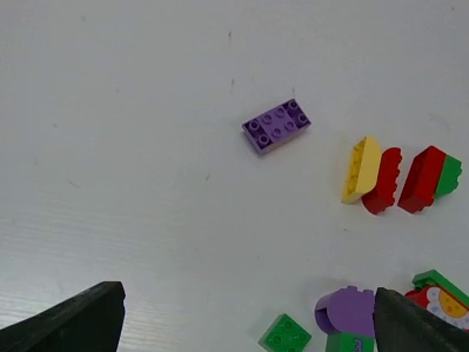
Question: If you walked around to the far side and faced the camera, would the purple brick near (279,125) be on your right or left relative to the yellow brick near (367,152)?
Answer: Right

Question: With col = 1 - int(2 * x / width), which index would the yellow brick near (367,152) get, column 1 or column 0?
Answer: Column 0

